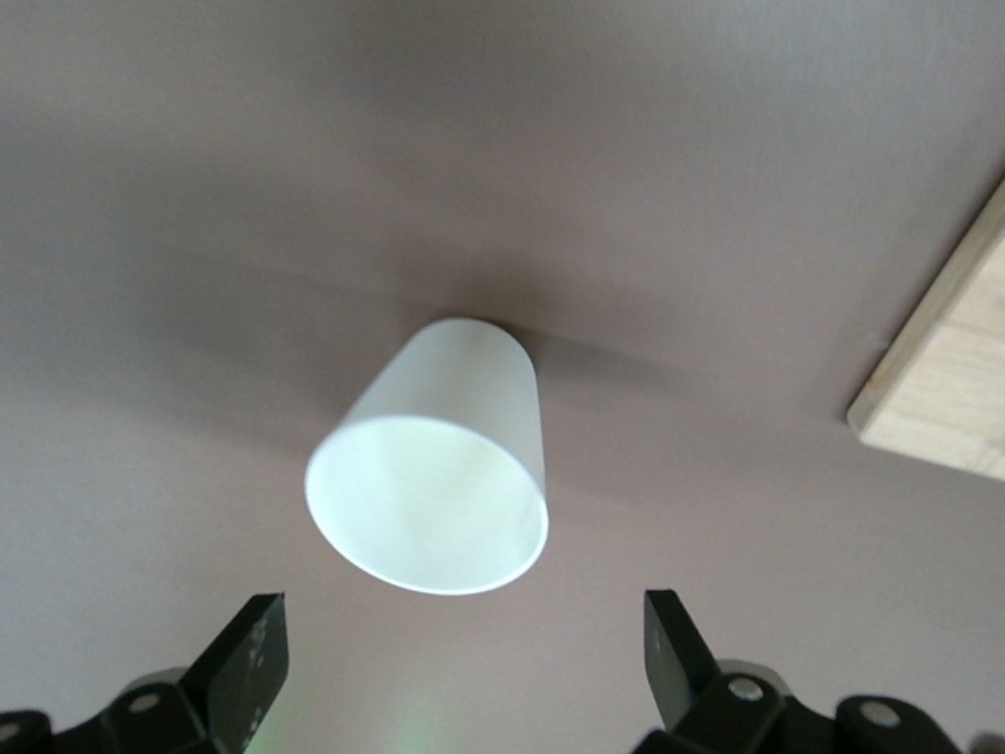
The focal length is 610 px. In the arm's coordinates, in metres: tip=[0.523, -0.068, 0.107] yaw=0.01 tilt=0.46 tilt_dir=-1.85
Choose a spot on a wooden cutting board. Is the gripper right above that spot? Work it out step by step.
Wooden cutting board: pixel (944, 393)
Where the gripper would land: (512, 387)
Offset right in the picture ≈ 0.159 m
Offset up in the picture ≈ 0.016 m
Picture right, in the arm's axes = (cos(yaw), sin(yaw)) = (cos(0.01), sin(0.01)) = (1.000, 0.010)
Picture up, in the arm's axes = (-sin(yaw), cos(yaw)) = (-0.010, 1.000)
Move = offset right × picture right + offset up × picture up = 0.159 × (1.000, 0.010) + 0.016 × (-0.010, 1.000) = (0.159, 0.018) m
New position = tip + move = (0.523, -0.068) + (0.159, 0.018) = (0.682, -0.050) m
Length of the move = √(0.159² + 0.018²) = 0.160 m
Lined up (within 0.02 m)? 0.160 ≥ 0.02, so no
